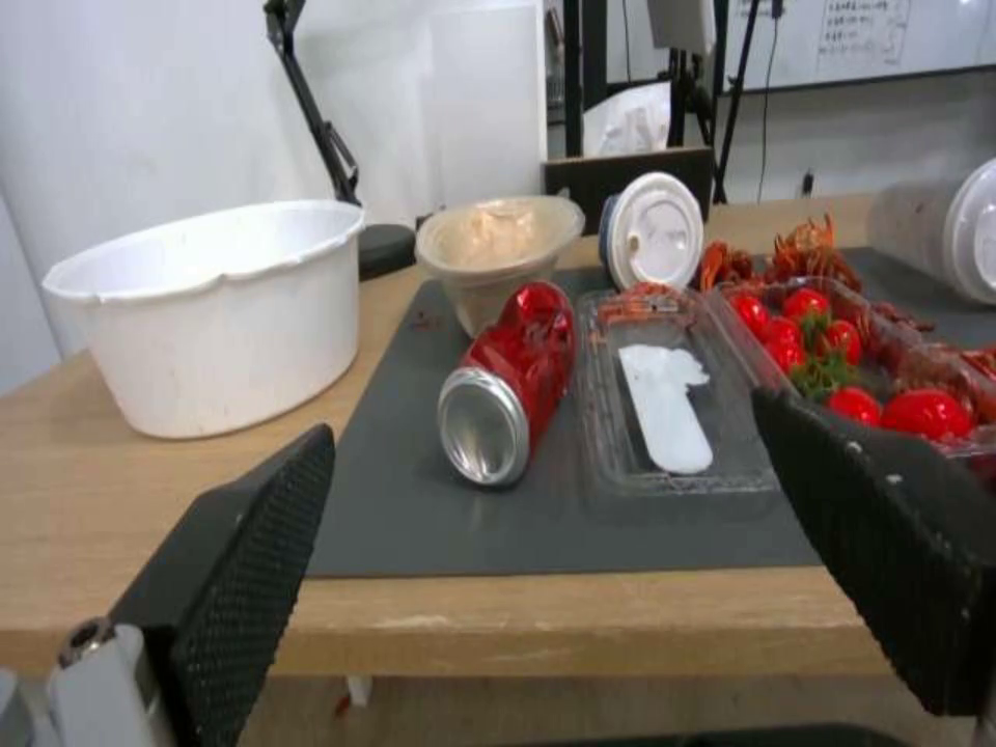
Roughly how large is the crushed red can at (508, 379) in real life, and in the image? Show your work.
Physical span ≈ 13.8 cm
Opposite edges: (460, 471), (557, 286)
Apparent span = √((557 - 460)² + (471 - 286)²) = 209 px
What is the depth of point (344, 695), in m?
1.100
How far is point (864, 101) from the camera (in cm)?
248.8
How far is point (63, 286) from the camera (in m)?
0.357
